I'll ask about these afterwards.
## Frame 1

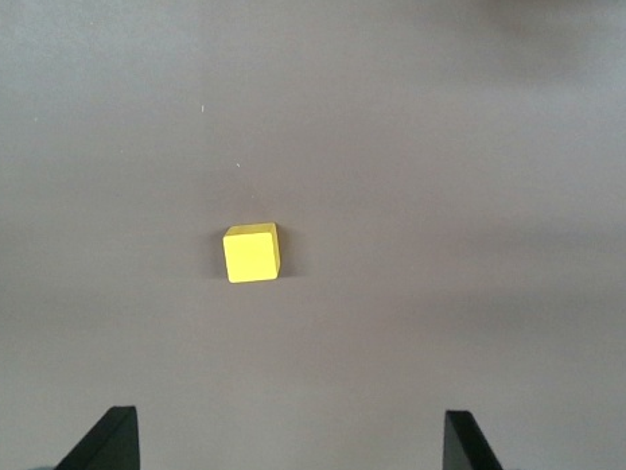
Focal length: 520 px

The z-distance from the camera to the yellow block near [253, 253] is 21 inches.
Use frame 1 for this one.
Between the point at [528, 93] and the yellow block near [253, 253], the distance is 13 inches.
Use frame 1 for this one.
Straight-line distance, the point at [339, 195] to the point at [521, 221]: 8 inches.
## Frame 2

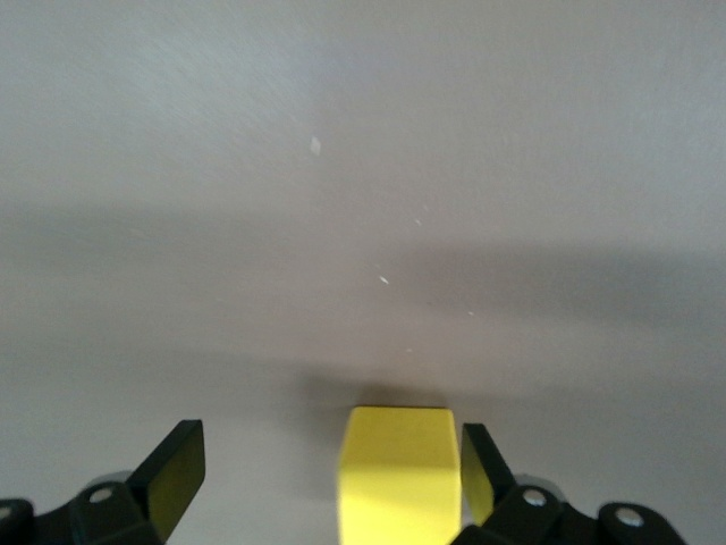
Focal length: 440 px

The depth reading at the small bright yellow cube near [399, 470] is 7 inches.
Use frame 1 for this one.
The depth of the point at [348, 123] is 21 inches.
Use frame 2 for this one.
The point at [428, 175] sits 7 inches from the camera.
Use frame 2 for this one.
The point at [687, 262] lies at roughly 7 inches from the camera.
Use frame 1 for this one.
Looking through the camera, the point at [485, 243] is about 22 inches away.
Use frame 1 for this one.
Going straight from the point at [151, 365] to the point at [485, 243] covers 16 inches.
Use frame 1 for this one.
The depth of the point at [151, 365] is 24 inches.
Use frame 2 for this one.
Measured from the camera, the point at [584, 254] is 8 inches away.
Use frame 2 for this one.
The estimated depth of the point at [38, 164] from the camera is 8 inches.
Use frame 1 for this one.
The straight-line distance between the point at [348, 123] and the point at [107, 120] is 10 inches.
